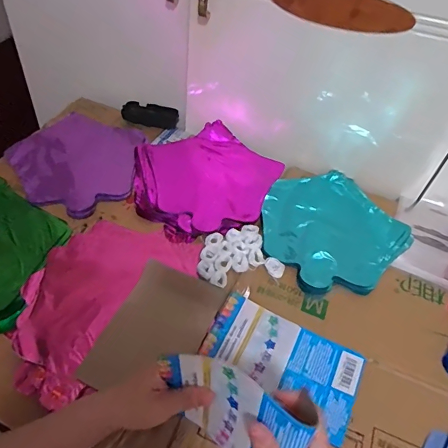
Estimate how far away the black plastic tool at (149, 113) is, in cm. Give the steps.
Edges: (120, 110), (179, 120)
True span parallel to the image plane ≈ 11.9 cm
Apparent span = √((179 − 120)² + (120 − 110)²) = 60 px
Focal length ≈ 400 px
Distance from the camera = focal length × true span / apparent span = 400 × 11.9 / 60 = 79.3 cm
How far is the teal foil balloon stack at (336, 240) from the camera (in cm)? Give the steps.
Edges: (270, 188), (380, 278)
True span parallel to the image plane ≈ 22.5 cm
Apparent span = √((380 − 270)² + (278 − 188)²) = 142 px
Distance from the camera = focal length × true span / apparent span = 400 × 22.5 / 142 = 63.4 cm
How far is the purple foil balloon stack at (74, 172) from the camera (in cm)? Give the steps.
Edges: (26, 198), (144, 135)
True span parallel to the image plane ≈ 23.2 cm
Apparent span = √((144 − 26)² + (198 − 135)²) = 134 px
Distance from the camera = focal length × true span / apparent span = 400 × 23.2 / 134 = 69.3 cm
